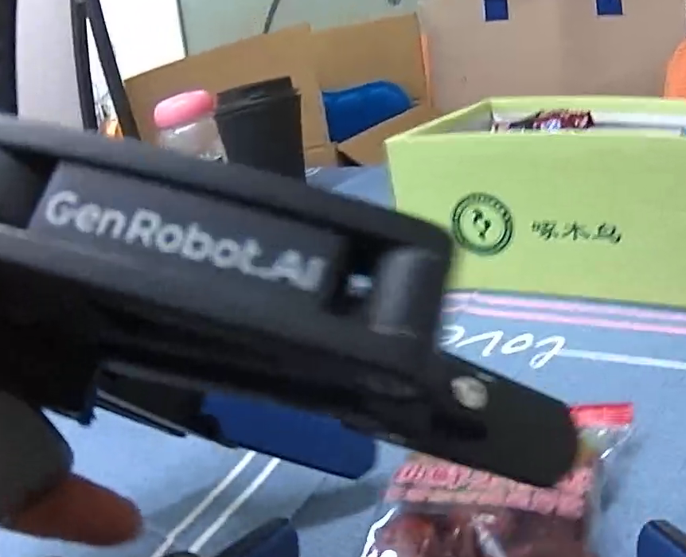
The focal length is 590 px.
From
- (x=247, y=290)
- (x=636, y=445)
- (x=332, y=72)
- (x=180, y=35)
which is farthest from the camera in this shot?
(x=180, y=35)

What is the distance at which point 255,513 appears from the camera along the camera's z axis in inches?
8.00

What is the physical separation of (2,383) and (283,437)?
94 millimetres

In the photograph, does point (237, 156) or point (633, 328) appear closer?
point (633, 328)

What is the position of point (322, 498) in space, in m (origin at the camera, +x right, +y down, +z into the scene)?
(-0.009, 0.077, 0.202)

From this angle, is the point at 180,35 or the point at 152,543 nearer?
the point at 152,543

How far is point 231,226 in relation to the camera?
67 mm

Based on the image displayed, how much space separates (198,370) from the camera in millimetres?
88

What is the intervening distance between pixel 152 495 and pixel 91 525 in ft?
0.40

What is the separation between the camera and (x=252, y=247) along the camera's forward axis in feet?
0.22

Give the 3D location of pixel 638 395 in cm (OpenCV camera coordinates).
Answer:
(11.8, 4.5, 21.3)

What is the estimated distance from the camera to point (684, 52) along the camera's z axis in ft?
2.17

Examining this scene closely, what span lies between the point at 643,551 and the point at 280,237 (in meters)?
0.11

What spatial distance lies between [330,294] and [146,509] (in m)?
0.19

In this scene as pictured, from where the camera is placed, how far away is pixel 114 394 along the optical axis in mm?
144

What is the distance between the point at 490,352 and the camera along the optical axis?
10.54 inches

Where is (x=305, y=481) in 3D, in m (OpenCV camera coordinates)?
(-0.016, 0.075, 0.213)

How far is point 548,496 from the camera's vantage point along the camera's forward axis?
0.417ft

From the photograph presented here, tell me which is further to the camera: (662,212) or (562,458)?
(662,212)

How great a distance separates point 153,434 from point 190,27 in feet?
5.31

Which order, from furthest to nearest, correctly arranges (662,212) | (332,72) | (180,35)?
(180,35), (332,72), (662,212)

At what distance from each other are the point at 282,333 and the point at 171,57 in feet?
6.09

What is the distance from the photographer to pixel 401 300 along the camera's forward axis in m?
0.07
